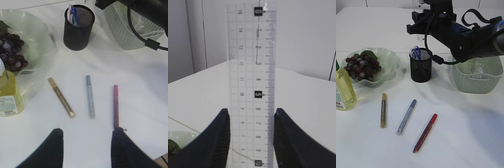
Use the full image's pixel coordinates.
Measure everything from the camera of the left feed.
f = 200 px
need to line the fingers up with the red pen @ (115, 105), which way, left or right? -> right
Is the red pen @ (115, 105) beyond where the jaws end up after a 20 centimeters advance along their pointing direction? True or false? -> true
